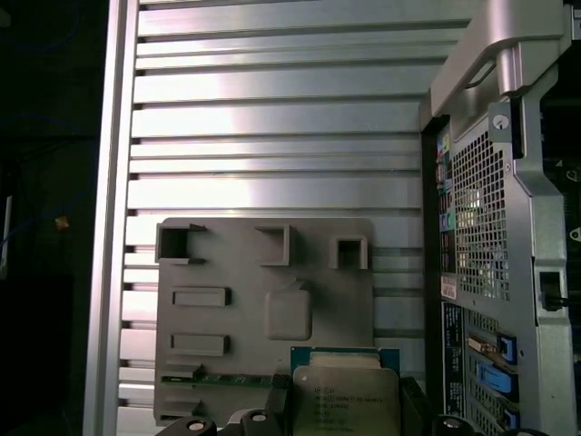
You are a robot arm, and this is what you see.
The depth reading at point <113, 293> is 387 mm.
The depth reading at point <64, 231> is 1345 mm.
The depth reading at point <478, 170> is 248 mm.
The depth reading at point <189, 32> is 404 mm.
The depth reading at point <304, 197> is 372 mm.
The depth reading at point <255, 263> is 359 mm.
